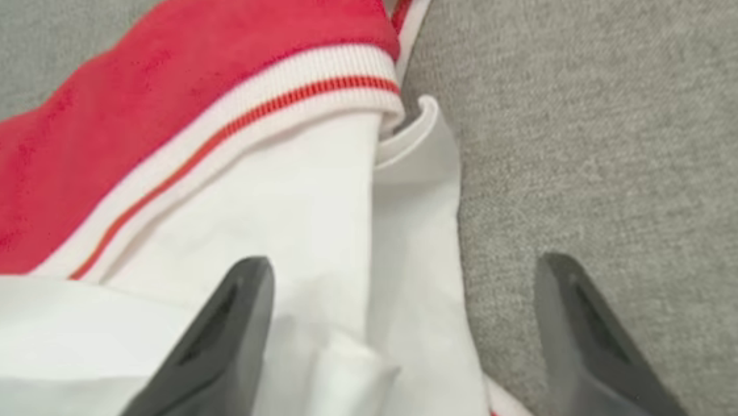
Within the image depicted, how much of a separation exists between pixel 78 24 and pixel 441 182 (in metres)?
0.151

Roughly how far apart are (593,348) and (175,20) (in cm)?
11.3

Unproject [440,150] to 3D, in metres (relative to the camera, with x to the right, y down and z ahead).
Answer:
(0.013, -0.011, 0.121)

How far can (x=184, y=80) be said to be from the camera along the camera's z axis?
5.28 inches

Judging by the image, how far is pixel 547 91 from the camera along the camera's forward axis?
0.413 ft

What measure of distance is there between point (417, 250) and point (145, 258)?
0.054m

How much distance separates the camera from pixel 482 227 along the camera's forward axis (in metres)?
0.121

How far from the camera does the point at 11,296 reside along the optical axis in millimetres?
120

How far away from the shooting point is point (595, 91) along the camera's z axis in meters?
0.122

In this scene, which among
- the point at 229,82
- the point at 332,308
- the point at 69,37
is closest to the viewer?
the point at 332,308

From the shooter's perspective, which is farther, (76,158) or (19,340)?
(76,158)

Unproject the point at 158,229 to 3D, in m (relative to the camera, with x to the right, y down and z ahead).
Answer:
(-0.041, 0.004, 0.129)

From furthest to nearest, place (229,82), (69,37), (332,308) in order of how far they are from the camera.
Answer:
1. (69,37)
2. (229,82)
3. (332,308)

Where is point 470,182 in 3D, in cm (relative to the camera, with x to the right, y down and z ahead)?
(2.0, -0.5, 12.5)

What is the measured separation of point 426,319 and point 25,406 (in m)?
0.069

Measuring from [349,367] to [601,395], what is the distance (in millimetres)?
37

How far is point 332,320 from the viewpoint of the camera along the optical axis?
0.105 metres

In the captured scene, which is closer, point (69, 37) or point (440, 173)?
point (440, 173)

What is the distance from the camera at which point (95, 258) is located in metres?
0.134

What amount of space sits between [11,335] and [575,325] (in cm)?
9.5

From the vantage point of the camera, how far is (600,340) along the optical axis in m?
0.083

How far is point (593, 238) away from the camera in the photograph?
111 mm
